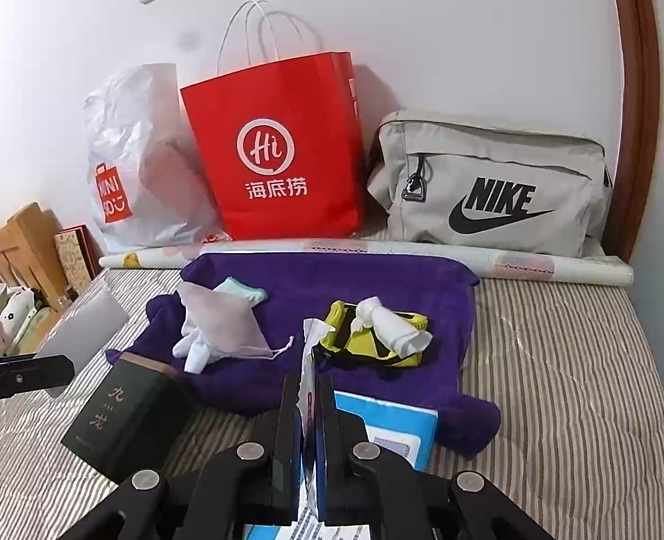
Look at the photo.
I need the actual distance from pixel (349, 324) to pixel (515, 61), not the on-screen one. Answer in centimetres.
47.0cm

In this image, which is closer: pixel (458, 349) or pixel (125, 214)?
Pixel (458, 349)

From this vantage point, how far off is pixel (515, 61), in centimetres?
38.9cm

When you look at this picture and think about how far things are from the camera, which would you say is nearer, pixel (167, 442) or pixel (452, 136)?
Pixel (167, 442)

